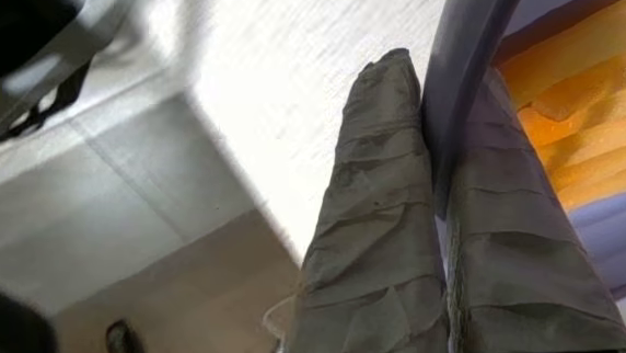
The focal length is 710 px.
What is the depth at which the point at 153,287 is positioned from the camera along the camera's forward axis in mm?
1939

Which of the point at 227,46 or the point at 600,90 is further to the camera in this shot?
the point at 227,46

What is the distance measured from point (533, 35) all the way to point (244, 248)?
184.0 cm

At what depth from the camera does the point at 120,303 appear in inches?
76.12

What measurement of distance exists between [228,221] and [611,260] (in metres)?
1.655

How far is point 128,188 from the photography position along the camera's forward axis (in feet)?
5.217

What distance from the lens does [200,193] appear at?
169.7cm

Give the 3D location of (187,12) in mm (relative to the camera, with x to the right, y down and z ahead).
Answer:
(-43, -57, 246)

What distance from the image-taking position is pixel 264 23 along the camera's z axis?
26.5 centimetres

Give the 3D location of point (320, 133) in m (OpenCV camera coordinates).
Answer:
(0.004, -0.021, 0.331)

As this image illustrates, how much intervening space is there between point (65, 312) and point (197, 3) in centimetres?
176.5

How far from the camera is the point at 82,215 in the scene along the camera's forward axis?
1612 millimetres

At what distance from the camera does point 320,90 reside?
1.008ft

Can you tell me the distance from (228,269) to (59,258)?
18.54 inches

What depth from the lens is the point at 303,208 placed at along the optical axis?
373 millimetres

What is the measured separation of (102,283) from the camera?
183.4 centimetres

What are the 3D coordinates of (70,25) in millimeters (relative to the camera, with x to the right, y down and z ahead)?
(-314, -198, 944)

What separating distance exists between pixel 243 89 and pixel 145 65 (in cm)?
109.5

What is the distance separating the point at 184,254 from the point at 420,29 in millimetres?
1631
